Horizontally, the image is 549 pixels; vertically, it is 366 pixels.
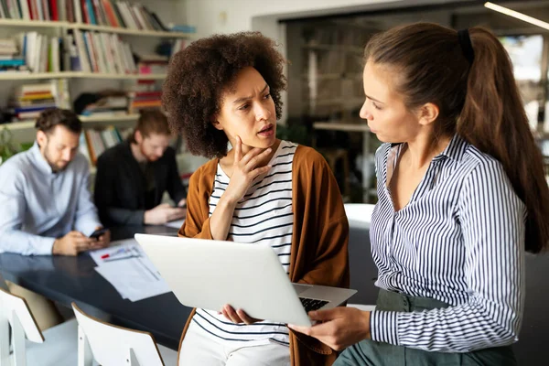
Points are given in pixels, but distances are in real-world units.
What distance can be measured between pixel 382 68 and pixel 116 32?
12.6 ft

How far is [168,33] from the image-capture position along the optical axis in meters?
4.75

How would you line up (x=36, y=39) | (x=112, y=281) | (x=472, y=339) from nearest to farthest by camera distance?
(x=472, y=339), (x=112, y=281), (x=36, y=39)

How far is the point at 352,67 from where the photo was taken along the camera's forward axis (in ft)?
14.8

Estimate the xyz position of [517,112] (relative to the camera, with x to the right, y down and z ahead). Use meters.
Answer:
(0.47, -0.14, 1.02)

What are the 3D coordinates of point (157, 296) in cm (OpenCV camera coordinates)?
(-41, 40, 189)

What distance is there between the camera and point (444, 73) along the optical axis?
1032 mm

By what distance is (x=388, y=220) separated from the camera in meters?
1.19

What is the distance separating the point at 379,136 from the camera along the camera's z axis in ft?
3.77

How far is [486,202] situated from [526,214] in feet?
0.40

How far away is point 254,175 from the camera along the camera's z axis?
1.41m

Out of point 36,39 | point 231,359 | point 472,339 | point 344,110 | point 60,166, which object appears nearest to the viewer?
point 472,339

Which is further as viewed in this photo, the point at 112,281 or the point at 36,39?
the point at 36,39

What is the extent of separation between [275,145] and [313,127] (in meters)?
3.42

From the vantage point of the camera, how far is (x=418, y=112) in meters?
1.07

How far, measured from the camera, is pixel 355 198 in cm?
477

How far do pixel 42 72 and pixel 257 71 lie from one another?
295 cm

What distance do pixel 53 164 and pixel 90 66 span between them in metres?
1.83

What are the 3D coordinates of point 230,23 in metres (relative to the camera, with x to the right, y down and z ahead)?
(-0.40, -1.42, 4.74)

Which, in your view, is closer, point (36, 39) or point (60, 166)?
point (60, 166)

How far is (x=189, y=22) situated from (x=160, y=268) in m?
4.25

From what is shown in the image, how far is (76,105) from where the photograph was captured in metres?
4.25

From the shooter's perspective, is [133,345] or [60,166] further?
[60,166]
